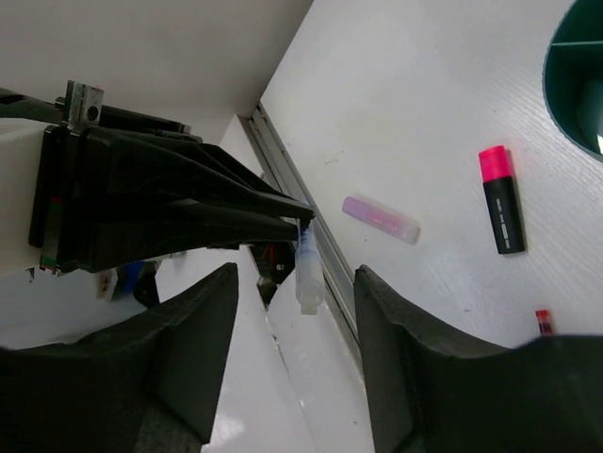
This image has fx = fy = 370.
Q: Estimate the camera's range to pixel (260, 283).
A. 47.4 inches B. 15.3 inches C. 8.7 inches D. 26.9 inches
A: D. 26.9 inches
Q: In terms of distance to the camera, which is greater: pixel (202, 384) or pixel (540, 22)?
A. pixel (540, 22) B. pixel (202, 384)
A: A. pixel (540, 22)
Q: As seen in the photo, which lies farther from the camera: pixel (306, 341) or pixel (488, 287)?
A. pixel (306, 341) B. pixel (488, 287)
A: A. pixel (306, 341)
Q: is pixel (174, 66) closer than 16 inches to the camera
A. No B. Yes
A: A. No
Q: Tell me the distance between pixel (306, 341) and pixel (202, 384).
A. 19.2 inches B. 8.7 inches C. 42.2 inches
A: A. 19.2 inches
Q: please estimate depth for pixel (512, 173)
A. 14.2 inches B. 23.3 inches
A: A. 14.2 inches
Q: Distance from pixel (512, 173) to pixel (488, 287)?
A. 0.7 inches B. 2.4 inches C. 4.5 inches D. 1.3 inches
A: C. 4.5 inches
